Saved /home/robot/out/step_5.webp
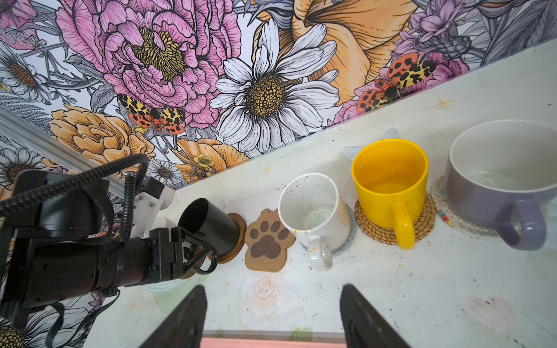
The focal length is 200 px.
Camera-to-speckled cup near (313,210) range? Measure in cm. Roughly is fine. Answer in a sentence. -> The range from the camera to the speckled cup near (313,210) is 35 cm.
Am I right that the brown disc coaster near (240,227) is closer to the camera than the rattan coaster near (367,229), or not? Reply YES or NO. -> NO
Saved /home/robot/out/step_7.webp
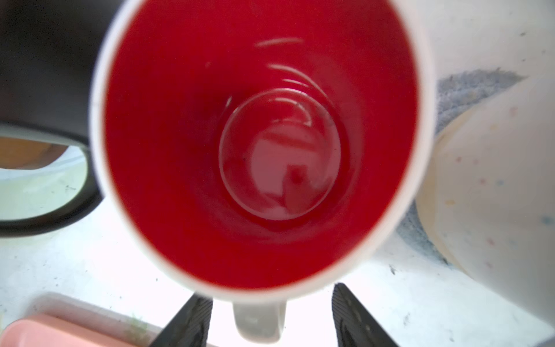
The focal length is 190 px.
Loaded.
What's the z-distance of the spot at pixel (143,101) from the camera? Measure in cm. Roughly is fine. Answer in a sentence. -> From the viewpoint of this photo, the spot at pixel (143,101) is 6 cm away.
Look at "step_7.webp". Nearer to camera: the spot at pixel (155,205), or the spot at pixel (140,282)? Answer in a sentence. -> When the spot at pixel (155,205) and the spot at pixel (140,282) are compared by distance to the camera, the closer is the spot at pixel (155,205).
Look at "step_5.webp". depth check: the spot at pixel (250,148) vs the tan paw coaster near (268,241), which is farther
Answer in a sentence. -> Of the spot at pixel (250,148) and the tan paw coaster near (268,241), the more distant from the viewpoint is the spot at pixel (250,148).
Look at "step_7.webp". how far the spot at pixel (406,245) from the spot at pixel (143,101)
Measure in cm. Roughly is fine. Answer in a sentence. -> Going straight from the spot at pixel (406,245) to the spot at pixel (143,101) covers 15 cm.
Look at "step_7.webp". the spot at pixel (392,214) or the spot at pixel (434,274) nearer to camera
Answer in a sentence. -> Of the spot at pixel (392,214) and the spot at pixel (434,274), the lower depth value goes to the spot at pixel (392,214).
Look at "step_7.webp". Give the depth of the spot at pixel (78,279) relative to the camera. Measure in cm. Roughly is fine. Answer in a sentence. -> The scene depth at the spot at pixel (78,279) is 16 cm.
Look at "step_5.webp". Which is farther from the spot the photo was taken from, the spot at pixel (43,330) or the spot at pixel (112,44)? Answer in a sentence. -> Of the spot at pixel (43,330) and the spot at pixel (112,44), the more distant from the viewpoint is the spot at pixel (43,330).
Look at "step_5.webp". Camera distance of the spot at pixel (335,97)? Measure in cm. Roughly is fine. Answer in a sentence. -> Measured from the camera, the spot at pixel (335,97) is 45 cm away.
